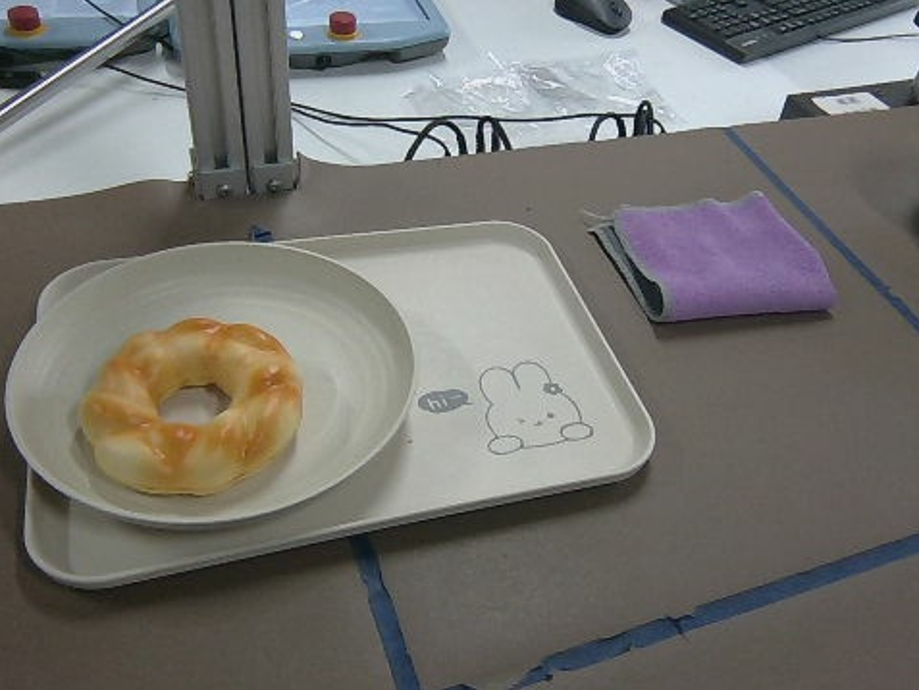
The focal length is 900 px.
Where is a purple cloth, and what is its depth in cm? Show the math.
Position in the image: (708, 257)
Endpoints: (618, 264), (814, 248)
Apparent size = sqrt((814 - 618)^2 + (264 - 248)^2) = 197 px
True size ≈ 13.5 cm
Depth = focal length * true size / apparent size = 900 * 13.5 / 197 = 61.7 cm
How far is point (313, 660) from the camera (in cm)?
37.8
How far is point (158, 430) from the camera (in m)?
0.42
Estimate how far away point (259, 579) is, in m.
0.40
